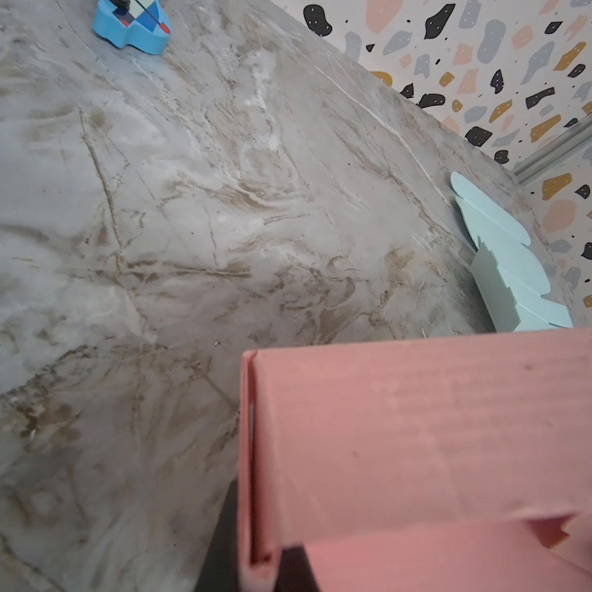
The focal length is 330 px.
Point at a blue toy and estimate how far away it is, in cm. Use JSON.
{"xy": [129, 21], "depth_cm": 22.7}
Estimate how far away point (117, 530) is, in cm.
13.4
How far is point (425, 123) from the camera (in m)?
0.520
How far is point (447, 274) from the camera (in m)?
0.365
